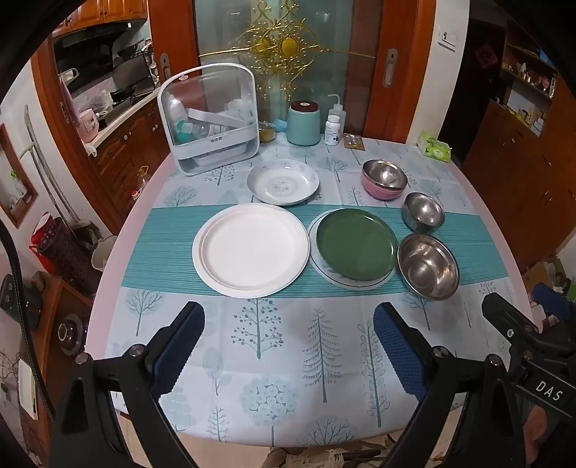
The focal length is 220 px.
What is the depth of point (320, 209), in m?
0.508
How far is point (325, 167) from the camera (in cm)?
61.1
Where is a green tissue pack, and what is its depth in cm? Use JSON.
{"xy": [434, 146], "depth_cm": 67.7}
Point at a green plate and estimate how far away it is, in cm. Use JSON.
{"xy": [356, 244], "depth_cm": 44.5}
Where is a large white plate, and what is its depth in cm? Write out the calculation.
Position in the image: (251, 249)
Endpoints: (192, 250), (309, 250)
Apparent size = 309 - 192 = 117 px
Real size: about 23.0 cm
Depth = focal length * real size / apparent size = 220 * 23.0 / 117 = 43.2 cm
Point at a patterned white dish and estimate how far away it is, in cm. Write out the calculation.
Position in the image: (283, 181)
Endpoints: (246, 182), (319, 182)
Apparent size = 319 - 246 = 73 px
Real size: about 18.2 cm
Depth = focal length * real size / apparent size = 220 * 18.2 / 73 = 54.8 cm
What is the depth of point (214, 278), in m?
0.380
